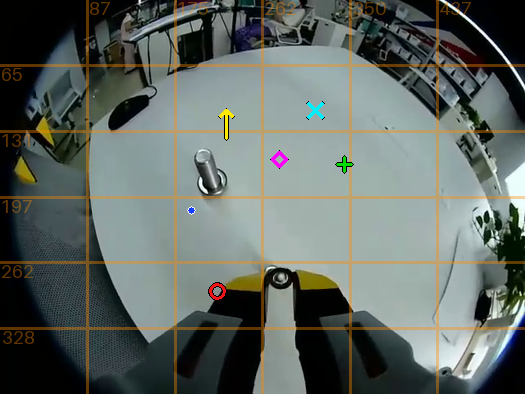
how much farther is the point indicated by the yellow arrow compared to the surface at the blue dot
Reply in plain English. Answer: Depth difference is 7.9 centimetres.
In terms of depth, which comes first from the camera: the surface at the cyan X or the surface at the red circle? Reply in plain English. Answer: That would be the surface at the red circle.
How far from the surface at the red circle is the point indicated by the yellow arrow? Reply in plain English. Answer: I'd say 28.0 centimetres.
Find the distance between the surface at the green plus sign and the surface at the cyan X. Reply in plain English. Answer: Somewhere around 13.1 centimetres.
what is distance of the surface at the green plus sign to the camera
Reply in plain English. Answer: Estimated at 25.4 centimetres.
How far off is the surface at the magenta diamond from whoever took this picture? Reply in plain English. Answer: About 24.0 centimetres from the camera.
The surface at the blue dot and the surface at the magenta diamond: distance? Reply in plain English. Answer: Close to 13.7 centimetres.
